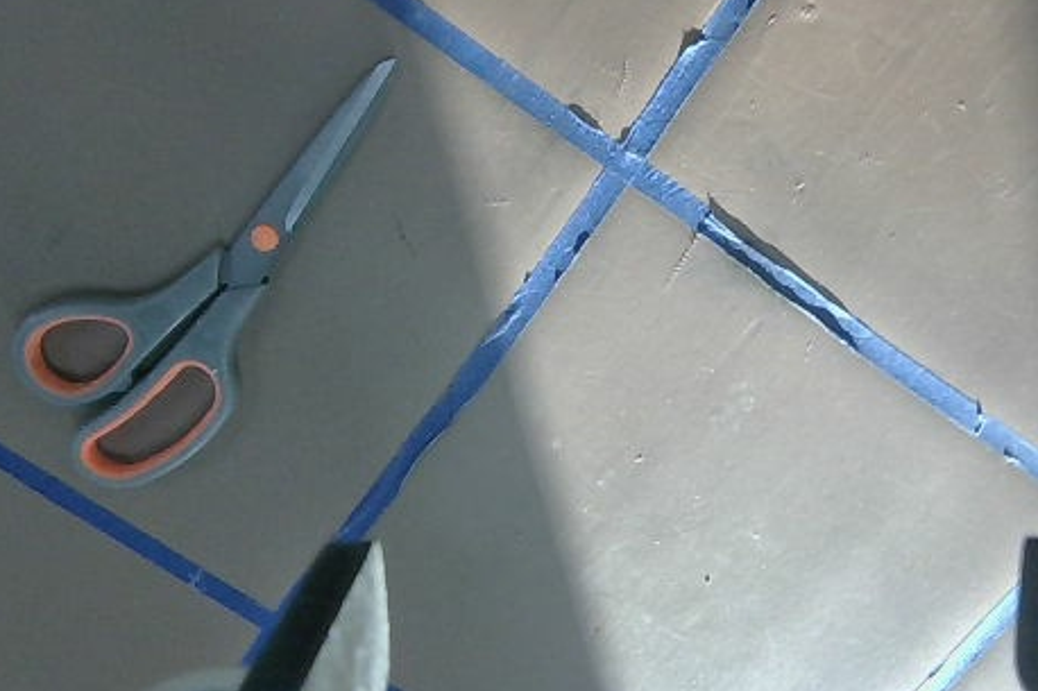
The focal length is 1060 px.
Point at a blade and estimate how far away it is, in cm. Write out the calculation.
Location: (279, 216)
Endpoints: (233, 283), (381, 61)
Apparent size = √((381 − 233)² + (283 − 61)²) = 267 px
Actual size ≈ 9.8 cm
Distance = focal length × actual size / apparent size = 1060 × 9.8 / 267 = 38.9 cm
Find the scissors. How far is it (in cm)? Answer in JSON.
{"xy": [159, 347], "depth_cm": 39.5}
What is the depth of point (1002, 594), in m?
0.425
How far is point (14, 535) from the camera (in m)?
0.424
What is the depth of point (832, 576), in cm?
42.4
